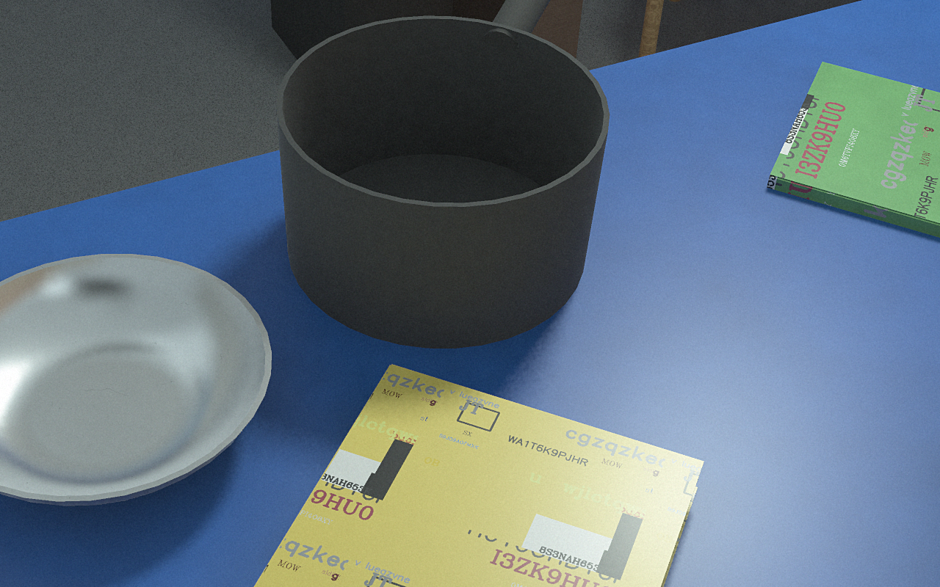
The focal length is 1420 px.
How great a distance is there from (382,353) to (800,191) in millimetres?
280

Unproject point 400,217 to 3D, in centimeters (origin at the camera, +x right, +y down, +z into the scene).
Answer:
(-3.3, -3.6, 66.8)

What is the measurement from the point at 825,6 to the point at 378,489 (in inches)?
94.84

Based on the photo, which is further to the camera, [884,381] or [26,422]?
[884,381]

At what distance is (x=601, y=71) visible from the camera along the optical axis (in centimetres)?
92.7

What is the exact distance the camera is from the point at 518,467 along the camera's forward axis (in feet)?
2.113

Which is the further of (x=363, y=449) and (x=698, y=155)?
(x=698, y=155)

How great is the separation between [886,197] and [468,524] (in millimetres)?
357

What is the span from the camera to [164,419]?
67.5 centimetres

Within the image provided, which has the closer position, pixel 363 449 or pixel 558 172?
pixel 363 449

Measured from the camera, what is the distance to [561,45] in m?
2.249

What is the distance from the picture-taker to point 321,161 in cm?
80.2

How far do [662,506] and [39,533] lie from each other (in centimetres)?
27.6

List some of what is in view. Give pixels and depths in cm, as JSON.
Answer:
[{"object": "pot", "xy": [440, 146], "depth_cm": 84.0}]

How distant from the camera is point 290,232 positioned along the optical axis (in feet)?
2.438

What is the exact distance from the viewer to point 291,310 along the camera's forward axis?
742 millimetres

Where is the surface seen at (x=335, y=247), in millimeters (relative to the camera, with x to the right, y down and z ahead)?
(-66, -23, 702)

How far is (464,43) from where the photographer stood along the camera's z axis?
2.604 feet
